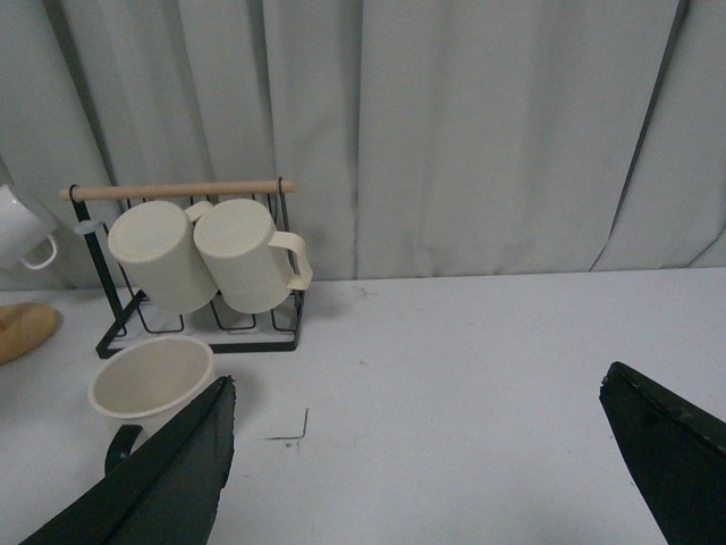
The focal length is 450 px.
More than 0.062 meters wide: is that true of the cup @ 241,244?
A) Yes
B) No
A
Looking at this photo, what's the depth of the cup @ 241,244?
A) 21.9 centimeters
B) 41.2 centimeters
B
